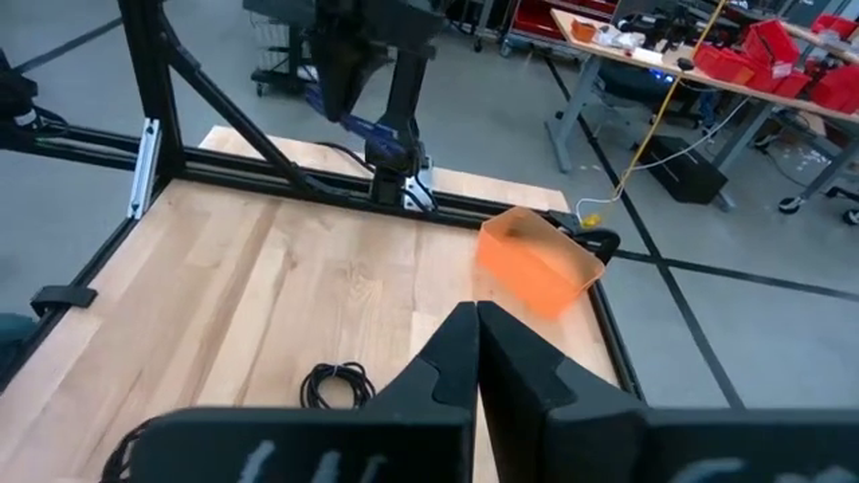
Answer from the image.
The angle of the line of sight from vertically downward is 48°.
